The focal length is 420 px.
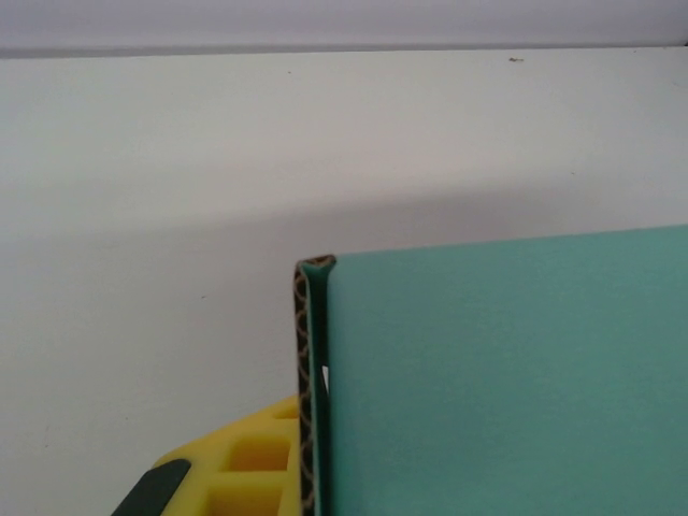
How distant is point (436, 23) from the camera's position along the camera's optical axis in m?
0.490

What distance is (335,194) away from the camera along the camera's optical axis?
32.1 cm

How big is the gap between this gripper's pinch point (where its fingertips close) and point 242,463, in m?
0.032

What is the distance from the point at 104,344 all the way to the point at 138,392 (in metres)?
0.035

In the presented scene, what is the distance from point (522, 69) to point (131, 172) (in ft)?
1.393

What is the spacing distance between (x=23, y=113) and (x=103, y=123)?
58 mm

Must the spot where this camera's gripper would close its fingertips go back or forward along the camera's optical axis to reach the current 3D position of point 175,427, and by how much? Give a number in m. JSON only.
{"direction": "forward", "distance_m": 0.121}

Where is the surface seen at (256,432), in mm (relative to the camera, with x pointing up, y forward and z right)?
(-30, 72, -14)

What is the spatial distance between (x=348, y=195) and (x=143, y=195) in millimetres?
147

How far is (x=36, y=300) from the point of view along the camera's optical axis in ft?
0.783

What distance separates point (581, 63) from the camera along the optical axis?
0.503m

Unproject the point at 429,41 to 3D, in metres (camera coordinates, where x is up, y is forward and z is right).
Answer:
(0.257, 0.497, 0.105)

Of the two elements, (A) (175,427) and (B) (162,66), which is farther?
(B) (162,66)

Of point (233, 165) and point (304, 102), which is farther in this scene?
point (304, 102)

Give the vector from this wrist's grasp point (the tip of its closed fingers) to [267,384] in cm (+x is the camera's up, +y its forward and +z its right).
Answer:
(-3.5, 14.0, -4.3)

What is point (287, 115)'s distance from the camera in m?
0.364

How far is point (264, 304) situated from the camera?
0.260 m

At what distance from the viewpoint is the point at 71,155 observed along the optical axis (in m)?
0.302

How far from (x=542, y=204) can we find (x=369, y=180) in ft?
0.486

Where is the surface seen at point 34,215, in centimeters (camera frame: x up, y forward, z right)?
(2.7, 27.0, -19.8)

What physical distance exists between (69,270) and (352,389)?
0.254 meters

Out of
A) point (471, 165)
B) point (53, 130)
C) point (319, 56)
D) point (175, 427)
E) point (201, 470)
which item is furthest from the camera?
point (319, 56)

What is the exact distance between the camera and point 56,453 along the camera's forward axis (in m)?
0.199

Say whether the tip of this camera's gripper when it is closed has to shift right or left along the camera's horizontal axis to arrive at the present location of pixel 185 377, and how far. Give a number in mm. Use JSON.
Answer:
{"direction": "left", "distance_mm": 86}

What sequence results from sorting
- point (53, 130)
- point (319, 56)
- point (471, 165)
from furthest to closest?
point (319, 56)
point (471, 165)
point (53, 130)

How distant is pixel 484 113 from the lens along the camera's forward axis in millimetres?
413
